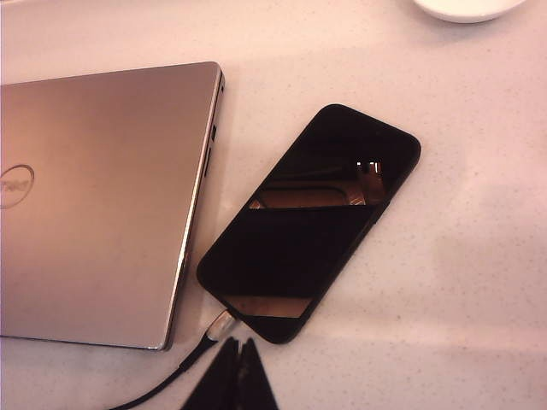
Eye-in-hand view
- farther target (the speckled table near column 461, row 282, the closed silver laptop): The closed silver laptop.
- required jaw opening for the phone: 0.081 metres.
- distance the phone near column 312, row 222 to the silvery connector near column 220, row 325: 0.087 metres.
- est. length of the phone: 0.164 metres.
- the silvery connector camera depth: 0.244 metres.
